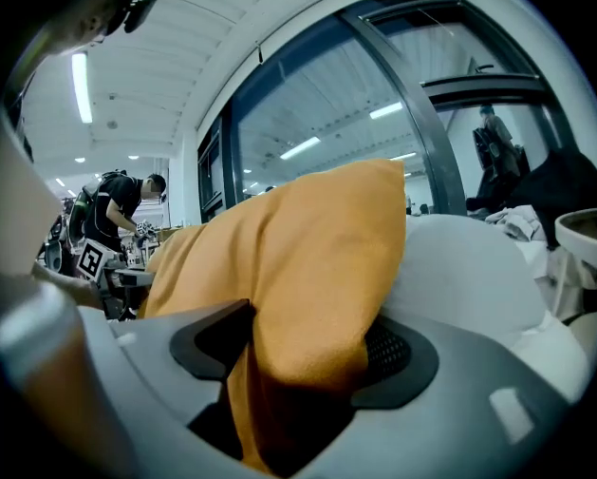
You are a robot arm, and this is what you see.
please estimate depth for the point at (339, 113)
Close to 94.7 in.
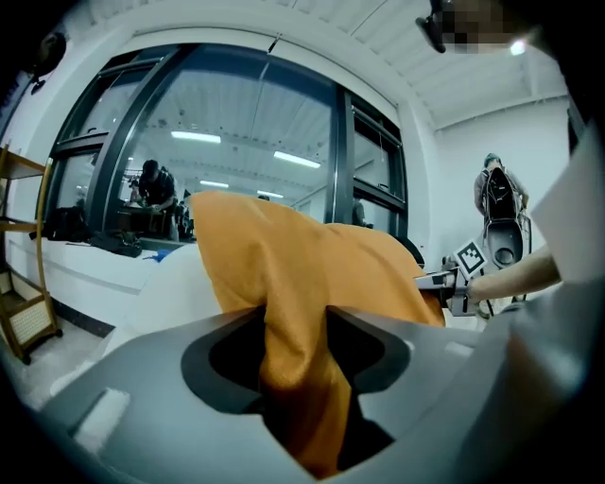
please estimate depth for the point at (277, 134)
Close to 107.2 in.
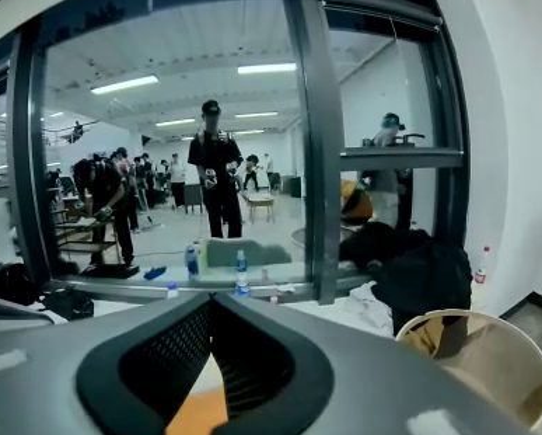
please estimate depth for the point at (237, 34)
Close to 86.6 in.
